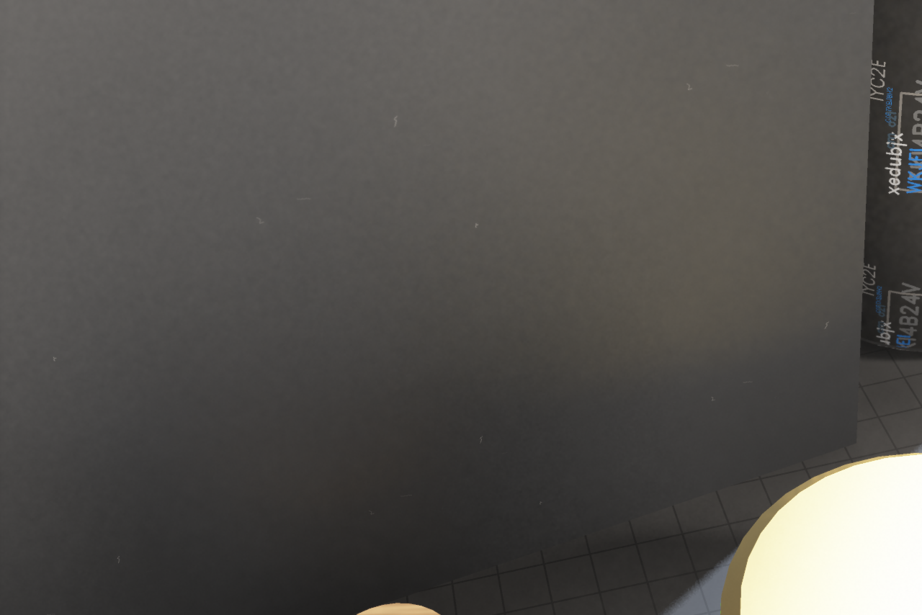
| distance the spot at (823, 523) to the spot at (186, 469) (metres) | 0.130 |
| camera depth of the spot at (186, 469) (metres) | 0.235 |
| estimated 3D distance, the spot at (619, 147) to the spot at (750, 524) (metres) | 0.109 |
| the spot at (581, 330) vs the spot at (540, 546) farther | spot at (540, 546) |
| the spot at (619, 147) depth (from camera) (metres) | 0.215 |
| the spot at (823, 523) camera distance (metres) | 0.228 |
